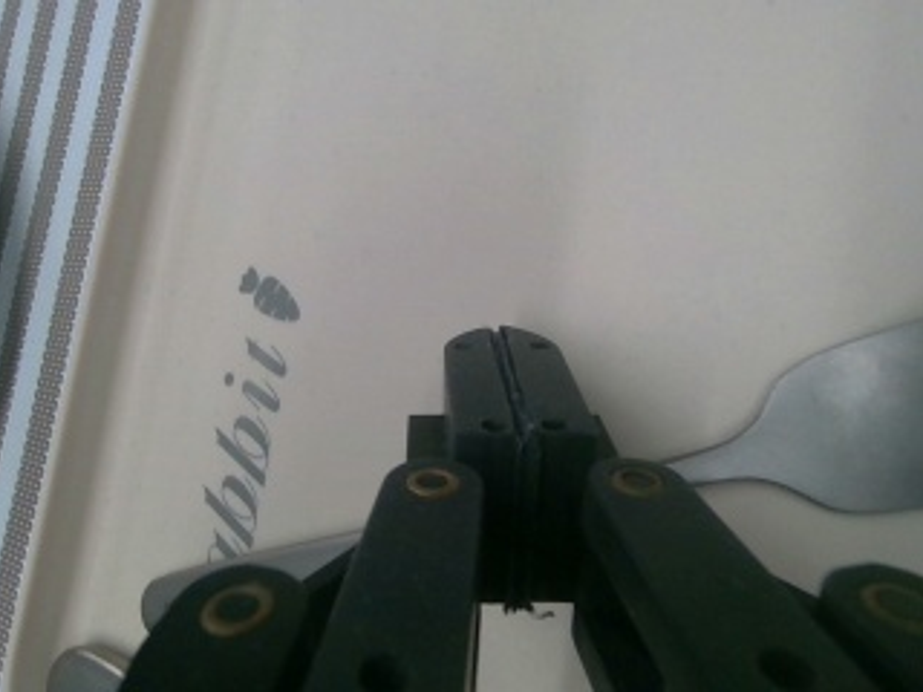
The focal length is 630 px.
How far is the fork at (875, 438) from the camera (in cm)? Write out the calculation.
True size ~ 2.3 cm
Endpoints: (846, 344), (898, 509)
Size in pixels = sqrt((898 - 846)**2 + (509 - 344)**2) = 173 px
Depth = focal length * true size / size in pixels = 630 * 2.3 / 173 = 8.4 cm
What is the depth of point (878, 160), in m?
0.090
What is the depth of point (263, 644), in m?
0.052
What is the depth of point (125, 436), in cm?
15.4
